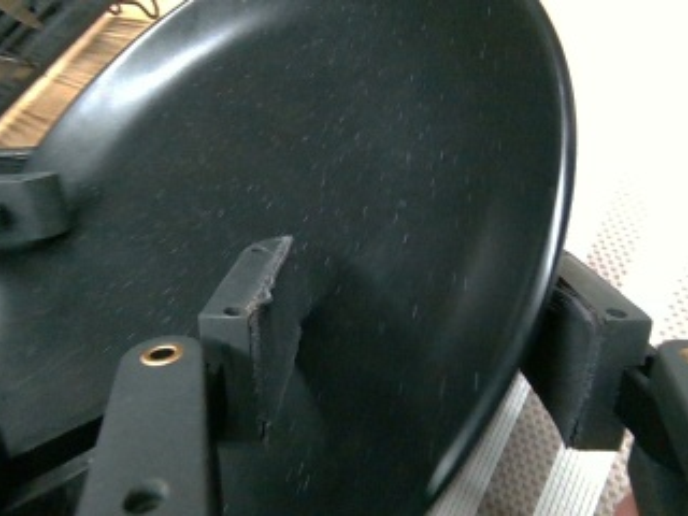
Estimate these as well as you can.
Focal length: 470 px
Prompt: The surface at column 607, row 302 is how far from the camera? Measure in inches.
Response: roughly 2.7 inches

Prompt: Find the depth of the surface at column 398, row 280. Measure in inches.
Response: roughly 3.7 inches

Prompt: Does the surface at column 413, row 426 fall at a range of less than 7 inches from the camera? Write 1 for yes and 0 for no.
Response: 1

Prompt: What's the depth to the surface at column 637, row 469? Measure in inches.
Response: roughly 2.5 inches

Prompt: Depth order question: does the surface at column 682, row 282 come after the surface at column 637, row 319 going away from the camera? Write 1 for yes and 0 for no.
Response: 1

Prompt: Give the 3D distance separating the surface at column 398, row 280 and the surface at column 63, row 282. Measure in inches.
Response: roughly 5.4 inches

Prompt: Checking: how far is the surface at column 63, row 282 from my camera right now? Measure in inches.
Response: roughly 6.8 inches

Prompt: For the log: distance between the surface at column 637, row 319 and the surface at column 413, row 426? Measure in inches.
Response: roughly 1.5 inches

